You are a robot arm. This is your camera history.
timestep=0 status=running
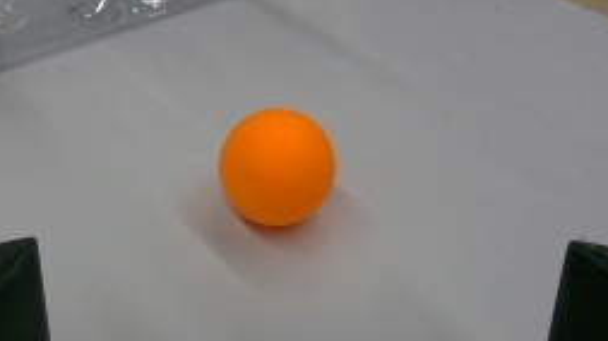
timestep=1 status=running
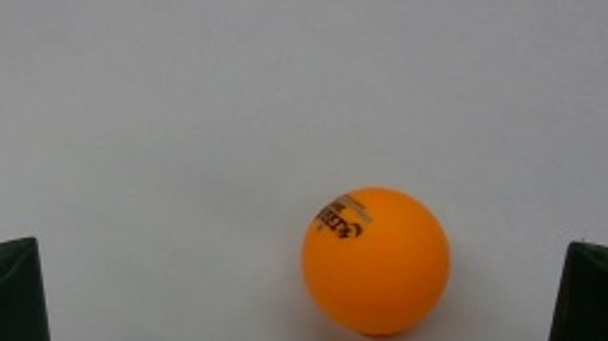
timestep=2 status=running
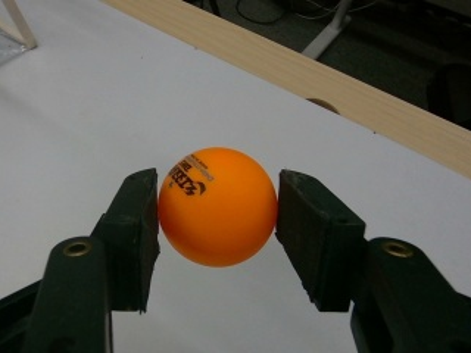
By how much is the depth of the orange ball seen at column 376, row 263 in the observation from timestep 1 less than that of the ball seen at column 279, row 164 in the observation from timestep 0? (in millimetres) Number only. 37
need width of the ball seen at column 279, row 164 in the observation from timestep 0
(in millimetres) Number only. 38
